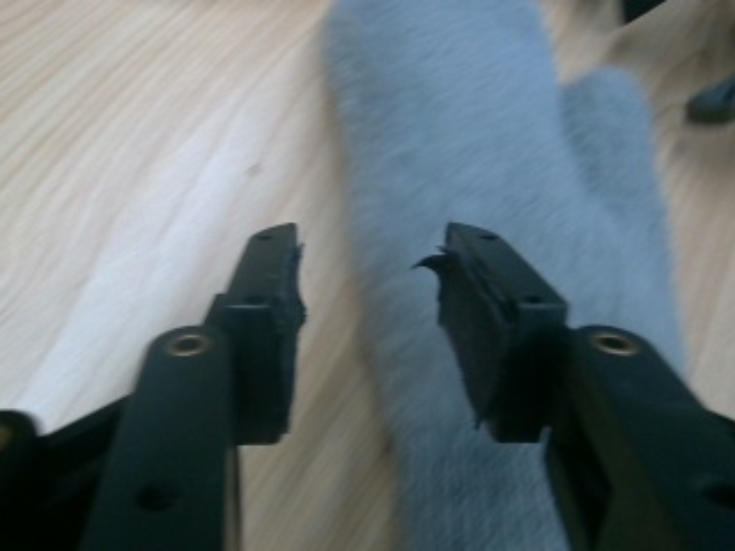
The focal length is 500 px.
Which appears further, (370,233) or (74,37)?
(74,37)

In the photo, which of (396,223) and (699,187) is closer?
(396,223)

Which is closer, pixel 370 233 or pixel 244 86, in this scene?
pixel 370 233

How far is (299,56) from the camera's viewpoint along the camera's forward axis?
0.601ft

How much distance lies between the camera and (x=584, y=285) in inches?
5.78

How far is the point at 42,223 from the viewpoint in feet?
0.460

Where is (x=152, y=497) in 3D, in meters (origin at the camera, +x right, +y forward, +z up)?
(-0.023, 0.050, -0.023)

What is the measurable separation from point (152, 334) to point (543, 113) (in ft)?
0.468

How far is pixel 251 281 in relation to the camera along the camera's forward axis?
0.087 m

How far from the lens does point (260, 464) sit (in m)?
0.128

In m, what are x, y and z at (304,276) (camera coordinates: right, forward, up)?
(-0.019, 0.150, 0.000)

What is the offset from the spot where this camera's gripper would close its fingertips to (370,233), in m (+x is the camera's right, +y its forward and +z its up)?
(-0.003, 0.030, 0.019)

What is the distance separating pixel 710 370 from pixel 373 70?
14.5 cm

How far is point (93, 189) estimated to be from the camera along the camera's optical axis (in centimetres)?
14.7

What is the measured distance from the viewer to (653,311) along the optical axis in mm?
155

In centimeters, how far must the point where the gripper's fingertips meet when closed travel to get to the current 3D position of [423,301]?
1.8

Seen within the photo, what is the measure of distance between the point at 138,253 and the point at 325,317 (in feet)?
0.191

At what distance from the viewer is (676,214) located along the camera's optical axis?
0.188 metres

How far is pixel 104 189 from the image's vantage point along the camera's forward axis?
14.8cm

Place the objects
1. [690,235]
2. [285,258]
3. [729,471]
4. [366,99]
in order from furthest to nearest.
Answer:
[690,235] > [366,99] > [285,258] > [729,471]

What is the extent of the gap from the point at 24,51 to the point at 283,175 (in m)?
0.099

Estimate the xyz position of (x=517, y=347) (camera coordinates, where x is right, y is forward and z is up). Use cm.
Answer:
(2.3, 7.9, -1.1)

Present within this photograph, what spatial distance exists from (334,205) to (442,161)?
36 millimetres

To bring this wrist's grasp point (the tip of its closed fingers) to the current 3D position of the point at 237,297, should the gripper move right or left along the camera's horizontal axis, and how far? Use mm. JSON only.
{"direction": "left", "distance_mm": 25}

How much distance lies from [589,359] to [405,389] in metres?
0.054

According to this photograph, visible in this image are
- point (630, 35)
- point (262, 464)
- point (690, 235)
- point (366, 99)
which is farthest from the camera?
point (630, 35)

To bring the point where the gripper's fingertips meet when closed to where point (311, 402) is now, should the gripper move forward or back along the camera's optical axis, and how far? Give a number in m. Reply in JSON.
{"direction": "forward", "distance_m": 0.023}
